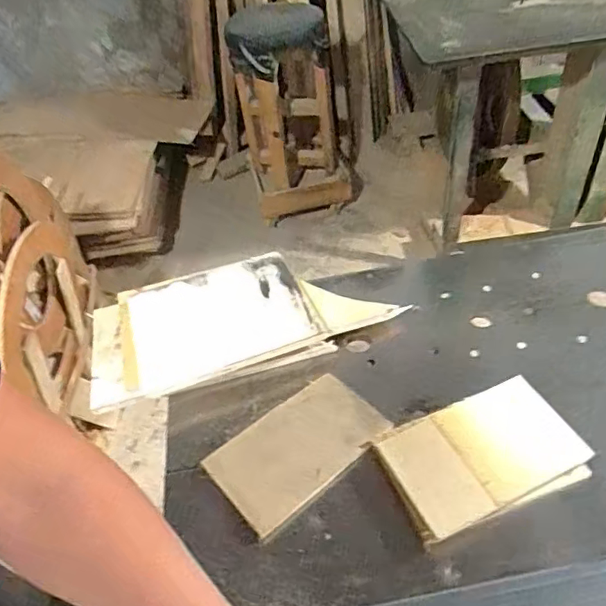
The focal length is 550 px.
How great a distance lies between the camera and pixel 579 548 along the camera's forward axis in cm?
52.8

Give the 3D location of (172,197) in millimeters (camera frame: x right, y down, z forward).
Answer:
(-468, -378, 1986)

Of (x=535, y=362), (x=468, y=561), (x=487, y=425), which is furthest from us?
(x=535, y=362)

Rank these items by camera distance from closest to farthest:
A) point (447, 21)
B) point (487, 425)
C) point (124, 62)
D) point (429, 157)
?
point (487, 425) < point (447, 21) < point (429, 157) < point (124, 62)

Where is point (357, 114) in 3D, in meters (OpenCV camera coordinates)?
(0.235, -0.817, 2.388)

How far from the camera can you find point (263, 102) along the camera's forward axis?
6.340 ft

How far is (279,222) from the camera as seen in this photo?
202.1 cm

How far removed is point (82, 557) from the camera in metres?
0.345

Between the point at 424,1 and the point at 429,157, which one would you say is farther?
the point at 429,157

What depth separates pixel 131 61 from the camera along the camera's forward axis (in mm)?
2262

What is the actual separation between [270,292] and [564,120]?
3.860 ft

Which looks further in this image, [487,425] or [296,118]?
[296,118]

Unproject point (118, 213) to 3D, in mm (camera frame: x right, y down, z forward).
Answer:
(-573, -276, 1713)

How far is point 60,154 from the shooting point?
203.5 centimetres

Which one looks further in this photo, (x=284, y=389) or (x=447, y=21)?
(x=447, y=21)

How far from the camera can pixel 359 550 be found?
55.4 cm

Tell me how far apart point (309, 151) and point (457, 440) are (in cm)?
155.5

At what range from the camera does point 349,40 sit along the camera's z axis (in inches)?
91.74

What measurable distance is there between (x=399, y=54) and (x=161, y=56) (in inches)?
39.97

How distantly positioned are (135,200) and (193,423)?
4.517ft

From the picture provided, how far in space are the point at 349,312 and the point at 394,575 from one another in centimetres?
33.6

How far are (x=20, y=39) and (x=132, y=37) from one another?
42.5 centimetres

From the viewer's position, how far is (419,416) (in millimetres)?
638
